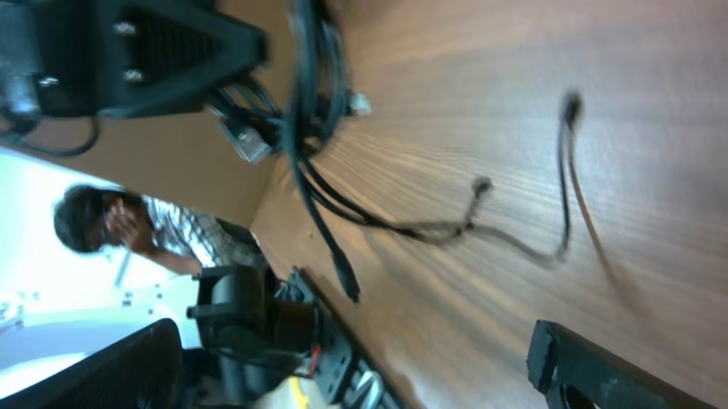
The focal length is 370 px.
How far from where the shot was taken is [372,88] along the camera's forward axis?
0.597 meters

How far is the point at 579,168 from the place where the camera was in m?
0.264

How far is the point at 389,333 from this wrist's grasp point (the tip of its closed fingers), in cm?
30.3

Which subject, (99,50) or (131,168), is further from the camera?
(131,168)

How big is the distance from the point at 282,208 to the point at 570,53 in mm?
603

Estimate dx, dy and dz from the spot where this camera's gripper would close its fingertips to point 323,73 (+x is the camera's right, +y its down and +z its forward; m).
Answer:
(-0.016, -0.092, 0.066)

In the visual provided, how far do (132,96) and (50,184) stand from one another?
241.7 centimetres

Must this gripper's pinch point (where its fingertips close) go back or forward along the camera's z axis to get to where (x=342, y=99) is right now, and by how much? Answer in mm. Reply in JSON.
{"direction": "forward", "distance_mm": 72}

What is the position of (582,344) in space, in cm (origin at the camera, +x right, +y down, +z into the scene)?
(4.7, 3.0, 7.8)

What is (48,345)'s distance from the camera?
0.330 meters

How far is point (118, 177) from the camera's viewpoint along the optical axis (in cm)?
80.9

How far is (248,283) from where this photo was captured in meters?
0.396

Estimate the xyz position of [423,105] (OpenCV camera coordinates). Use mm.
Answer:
(79, -123, 457)

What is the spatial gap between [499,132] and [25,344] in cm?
46.6

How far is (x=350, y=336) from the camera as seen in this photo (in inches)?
16.37

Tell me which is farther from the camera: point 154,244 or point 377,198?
point 154,244

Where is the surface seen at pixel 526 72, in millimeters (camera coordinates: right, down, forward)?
(152, -121, 335)

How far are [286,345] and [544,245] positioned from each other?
0.280 m

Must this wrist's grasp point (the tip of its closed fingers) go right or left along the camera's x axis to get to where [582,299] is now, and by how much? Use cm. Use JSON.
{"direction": "right", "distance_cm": 14.3}

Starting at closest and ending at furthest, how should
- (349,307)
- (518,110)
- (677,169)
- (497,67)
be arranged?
(677,169) → (518,110) → (497,67) → (349,307)

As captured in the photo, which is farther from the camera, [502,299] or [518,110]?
[518,110]

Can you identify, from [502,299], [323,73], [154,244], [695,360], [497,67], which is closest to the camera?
[323,73]

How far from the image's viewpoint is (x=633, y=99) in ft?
0.814

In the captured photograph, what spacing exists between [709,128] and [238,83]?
0.855 ft

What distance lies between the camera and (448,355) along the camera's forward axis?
0.309m

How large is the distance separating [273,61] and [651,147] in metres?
0.804

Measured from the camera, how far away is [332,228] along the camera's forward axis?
0.559 metres
